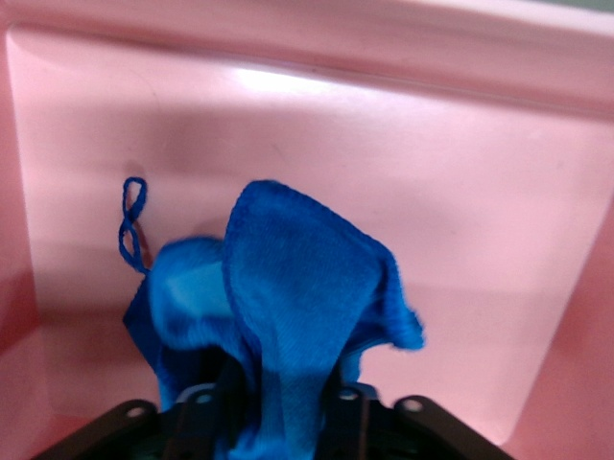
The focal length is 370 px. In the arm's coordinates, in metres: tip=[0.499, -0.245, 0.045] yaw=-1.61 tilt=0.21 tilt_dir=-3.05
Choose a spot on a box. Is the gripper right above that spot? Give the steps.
Box: pixel (448, 124)
Spot straight below the gripper: (284, 366)
Offset right in the picture ≈ 0.079 m
Offset up in the picture ≈ 0.100 m
Picture right, in the arm's axes = (cos(yaw), sin(yaw)) = (cos(-1.61), sin(-1.61)) = (-0.039, -0.999)
Picture up, in the arm's axes = (-sin(yaw), cos(yaw)) = (0.999, -0.039)
Move = offset right · picture right + offset up · picture up = 0.079 · (-0.039, -0.999) + 0.100 · (0.999, -0.039) = (0.097, -0.083) m
Target = tip + move = (0.499, -0.245) + (0.097, -0.083) = (0.596, -0.328) m
Distance to move = √(0.097² + (-0.083)²) = 0.128 m
Lined up (within 0.02 m)? 0.128 ≥ 0.02, so no
